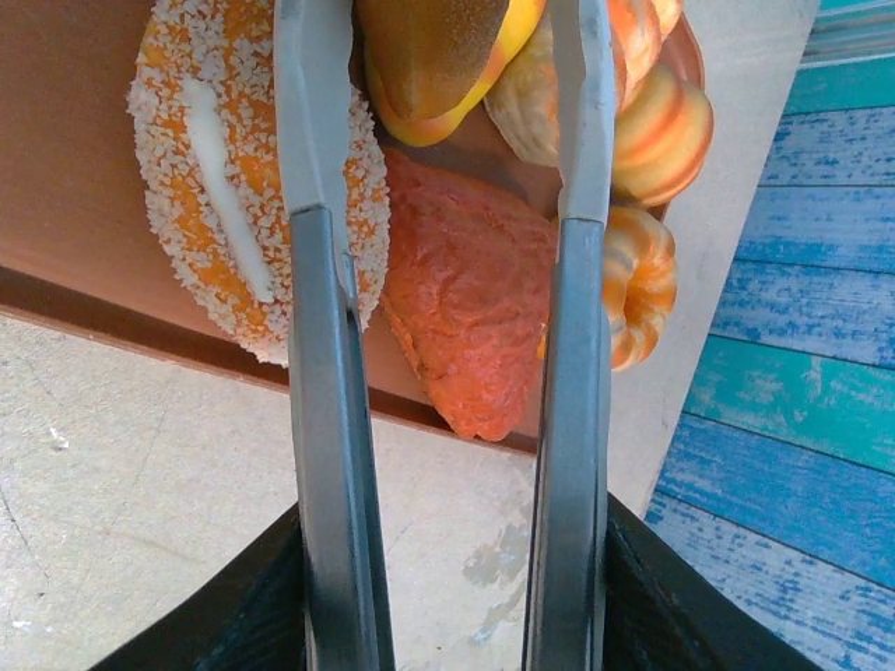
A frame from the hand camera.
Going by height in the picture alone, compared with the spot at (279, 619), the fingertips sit higher.
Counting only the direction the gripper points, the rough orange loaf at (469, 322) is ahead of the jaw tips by 109 mm.
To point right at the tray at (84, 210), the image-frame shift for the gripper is up.
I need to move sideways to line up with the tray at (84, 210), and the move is 101 mm left.
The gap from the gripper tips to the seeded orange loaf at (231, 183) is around 92 mm.
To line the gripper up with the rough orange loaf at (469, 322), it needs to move 5 mm right.
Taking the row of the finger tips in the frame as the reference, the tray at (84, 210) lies above it.
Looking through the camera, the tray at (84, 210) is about 147 mm away.
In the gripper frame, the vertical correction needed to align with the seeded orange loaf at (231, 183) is 45 mm up.
